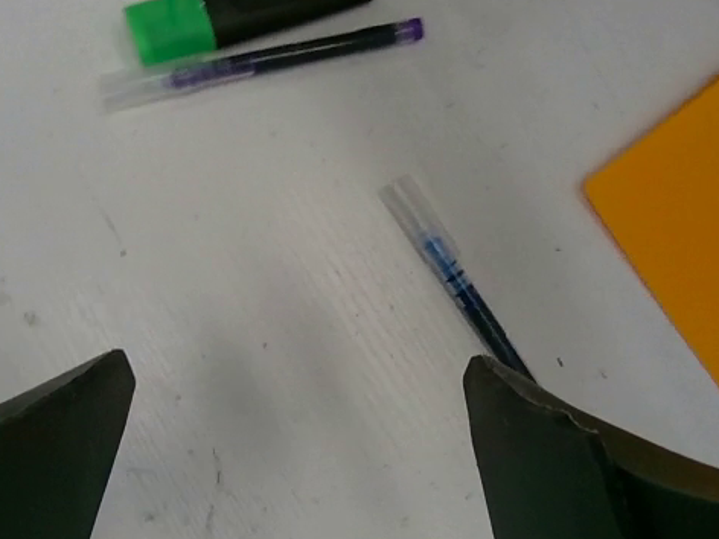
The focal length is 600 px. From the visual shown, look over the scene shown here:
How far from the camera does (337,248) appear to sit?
265 millimetres

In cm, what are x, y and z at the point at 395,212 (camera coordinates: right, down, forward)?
(1.5, -2.5, 26.8)

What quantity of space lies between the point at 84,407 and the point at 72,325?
14.8 cm

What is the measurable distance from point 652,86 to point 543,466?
0.25 meters

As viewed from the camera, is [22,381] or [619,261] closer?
[22,381]

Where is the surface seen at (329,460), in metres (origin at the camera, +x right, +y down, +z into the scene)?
(-0.013, 0.085, 0.260)

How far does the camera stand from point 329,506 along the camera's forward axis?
0.849ft

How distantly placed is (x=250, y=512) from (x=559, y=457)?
0.20m

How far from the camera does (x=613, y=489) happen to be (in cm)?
7.6

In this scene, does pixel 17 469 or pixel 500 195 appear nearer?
pixel 17 469

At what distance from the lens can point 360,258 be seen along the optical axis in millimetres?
266

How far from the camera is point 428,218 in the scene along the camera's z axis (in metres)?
0.27

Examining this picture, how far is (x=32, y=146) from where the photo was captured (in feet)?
0.81

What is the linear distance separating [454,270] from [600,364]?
0.273 ft

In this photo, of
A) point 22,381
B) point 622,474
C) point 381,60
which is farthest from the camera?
point 381,60

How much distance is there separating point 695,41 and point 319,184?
19.1 cm

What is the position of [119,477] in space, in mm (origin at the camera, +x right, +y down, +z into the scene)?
(-104, 90, 246)

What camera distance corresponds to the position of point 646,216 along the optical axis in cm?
28.5

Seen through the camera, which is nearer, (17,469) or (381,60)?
(17,469)

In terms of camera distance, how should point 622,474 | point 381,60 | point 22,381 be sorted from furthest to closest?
point 381,60 → point 22,381 → point 622,474

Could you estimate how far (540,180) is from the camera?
0.28 meters

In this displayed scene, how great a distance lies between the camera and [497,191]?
10.91 inches

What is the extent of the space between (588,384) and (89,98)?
25.7 cm
